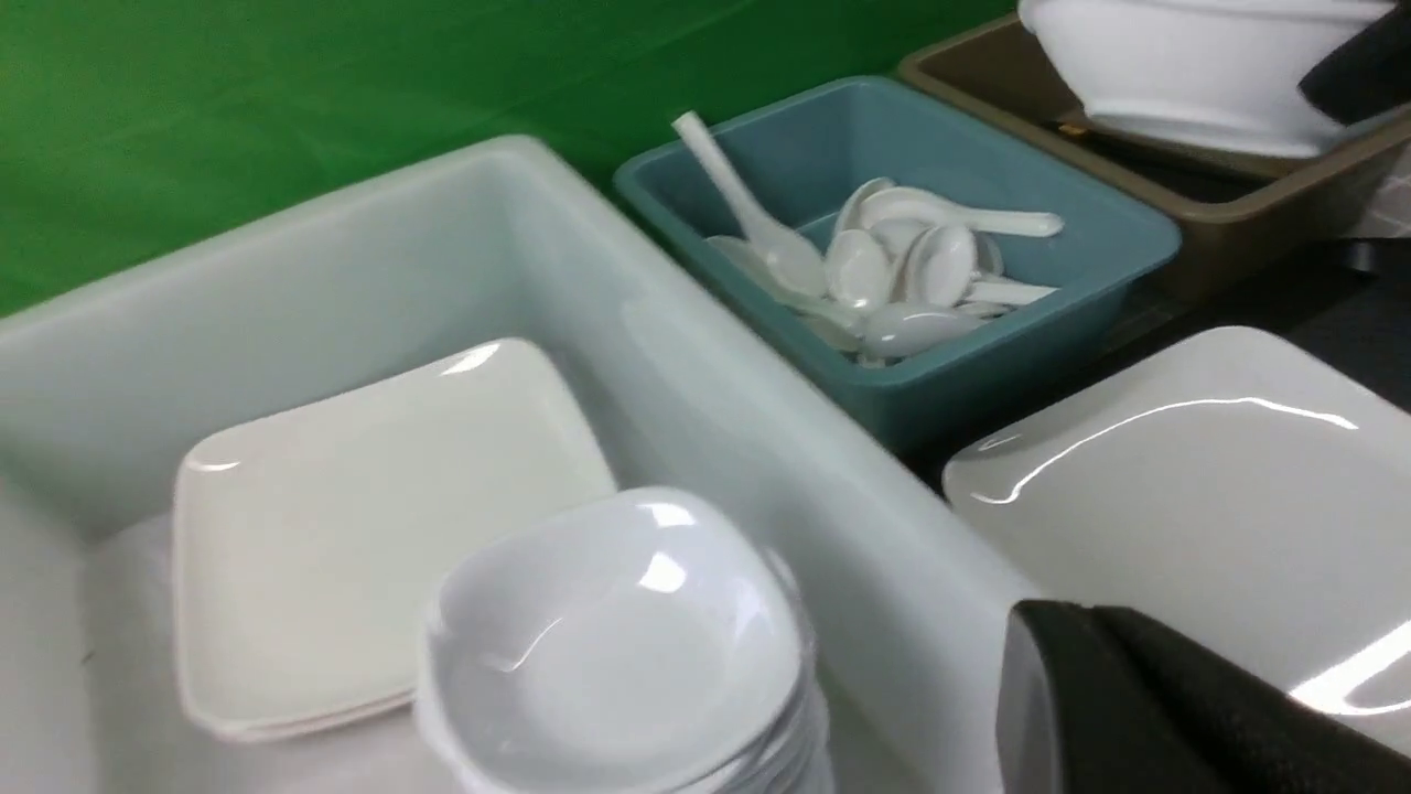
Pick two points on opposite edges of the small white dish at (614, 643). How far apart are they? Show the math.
Physical size ≈ 12.9 cm
Opposite edges: (419, 724), (784, 589)
Apparent size = sqrt((784 - 419)^2 + (724 - 589)^2) = 389 px
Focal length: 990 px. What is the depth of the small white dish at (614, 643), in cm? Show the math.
Depth = focal length * physical size / apparent size = 990 * 12.9 / 389 = 32.8 cm
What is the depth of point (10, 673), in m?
0.486
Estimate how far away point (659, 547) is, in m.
0.374
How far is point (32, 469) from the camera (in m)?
0.587
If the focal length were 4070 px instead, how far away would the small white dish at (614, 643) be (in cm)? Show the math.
Depth = focal length * physical size / apparent size = 4070 * 12.9 / 389 = 135.0 cm
